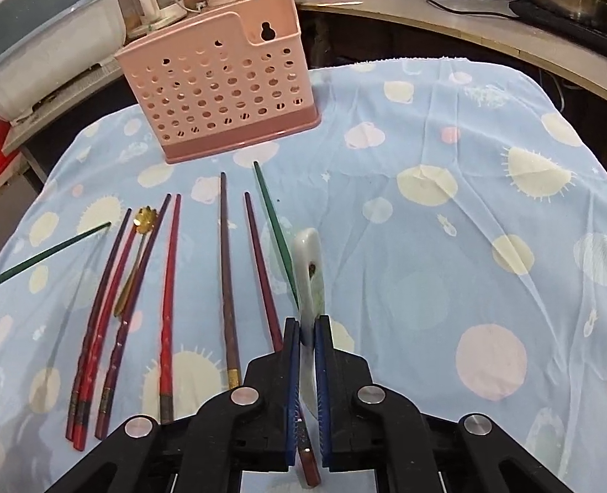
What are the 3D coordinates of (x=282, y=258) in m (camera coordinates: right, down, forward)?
(-0.016, 0.009, 0.257)

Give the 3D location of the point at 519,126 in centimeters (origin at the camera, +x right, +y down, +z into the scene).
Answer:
(21.5, -12.0, 27.8)

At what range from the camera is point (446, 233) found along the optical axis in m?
0.237

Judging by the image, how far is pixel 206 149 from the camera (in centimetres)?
36.4

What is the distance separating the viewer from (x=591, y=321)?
0.165 m

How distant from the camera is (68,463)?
0.170 m

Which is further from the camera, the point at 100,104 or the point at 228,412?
the point at 100,104

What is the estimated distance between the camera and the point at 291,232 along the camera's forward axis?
269mm

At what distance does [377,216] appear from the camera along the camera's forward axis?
261 millimetres

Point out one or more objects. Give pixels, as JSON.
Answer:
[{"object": "white ceramic spoon", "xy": [309, 271]}]

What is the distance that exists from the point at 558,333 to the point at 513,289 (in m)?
0.044

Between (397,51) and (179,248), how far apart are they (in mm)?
750

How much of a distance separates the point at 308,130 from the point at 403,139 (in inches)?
4.07

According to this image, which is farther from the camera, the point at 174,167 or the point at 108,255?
the point at 174,167

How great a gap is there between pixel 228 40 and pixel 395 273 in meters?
0.254

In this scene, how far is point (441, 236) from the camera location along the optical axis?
0.778 feet

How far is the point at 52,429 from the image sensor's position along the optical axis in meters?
0.189

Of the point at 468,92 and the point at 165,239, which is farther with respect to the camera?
the point at 468,92
